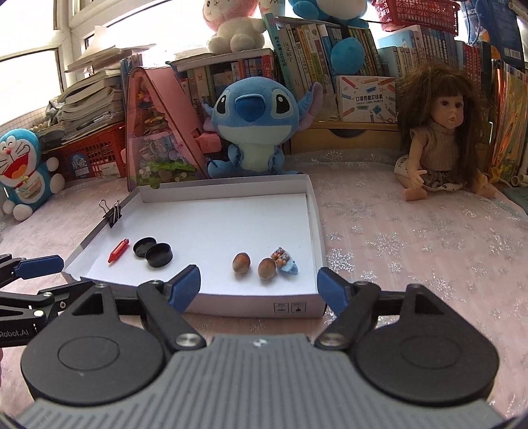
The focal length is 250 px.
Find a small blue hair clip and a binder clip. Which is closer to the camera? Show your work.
Small blue hair clip: pixel (284, 262), depth ~ 24.1 cm
Binder clip: pixel (112, 213), depth ~ 32.8 cm
Compare the depths: 24.1 < 32.8
Closer to the camera: small blue hair clip
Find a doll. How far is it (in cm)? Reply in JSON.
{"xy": [441, 112], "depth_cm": 30.0}
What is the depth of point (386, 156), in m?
0.44
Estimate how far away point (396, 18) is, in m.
0.35
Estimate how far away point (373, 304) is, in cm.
7.5
